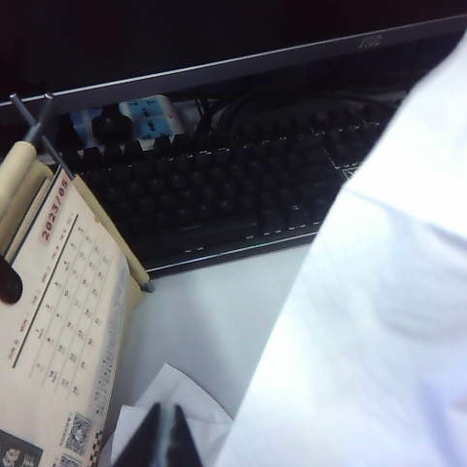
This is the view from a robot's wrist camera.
How far forward of the tool tip is the keyboard @ x=189, y=203, along the tool axis? No need to be exact. Reply in plain English. Moving straight along its axis, the tool tip reaches the level of the keyboard @ x=189, y=203 after 28 centimeters.
Is the calendar @ x=27, y=403 found on the right side of the jaws from the camera's view? Return a boolean. false
How far away along the pointing direction is the calendar @ x=27, y=403 from the gripper fingertips? No need to be exact. Reply in plain English. In the pointing direction, the distance still to close between the jaws and the calendar @ x=27, y=403 is 8 centimeters.
